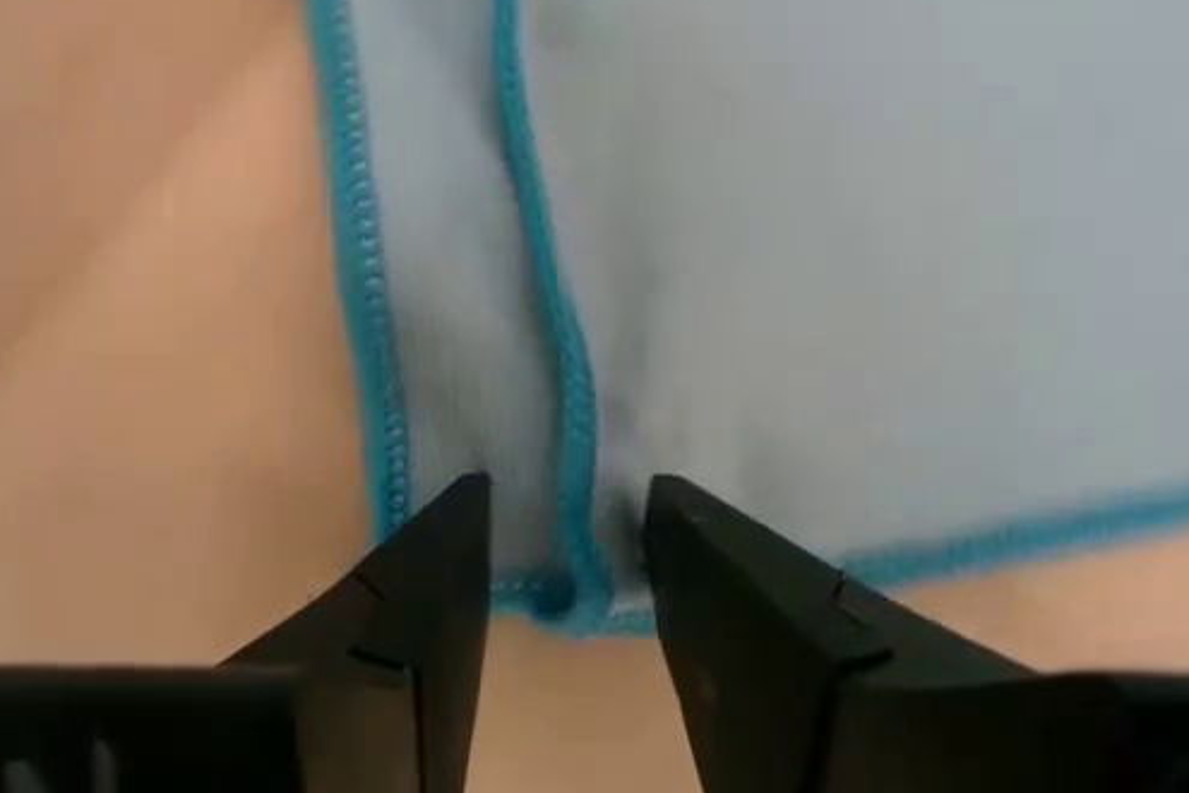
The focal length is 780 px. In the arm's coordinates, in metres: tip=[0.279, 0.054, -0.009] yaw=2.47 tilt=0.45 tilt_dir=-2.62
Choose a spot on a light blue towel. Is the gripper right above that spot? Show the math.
Light blue towel: at (793, 203)
Spot straight below the gripper: (551, 520)
Gap right in the picture ≈ 0.037 m
Gap up in the picture ≈ 0.048 m
Picture right, in the arm's axes = (cos(yaw), sin(yaw)) = (cos(2.47), sin(2.47)) = (-0.783, 0.622)
Picture up, in the arm's axes = (-sin(yaw), cos(yaw)) = (-0.622, -0.783)
Move = gap right × picture right + gap up × picture up = 0.037 × (-0.783, 0.622) + 0.048 × (-0.622, -0.783) = (-0.059, -0.015) m
Goal = tip + move = (0.279, 0.054) + (-0.059, -0.015) = (0.220, 0.039) m
Length of the move = √((-0.059)² + (-0.015)²) = 0.061 m
Lined up (within 0.02 m)? 0.061 ≥ 0.02, so no
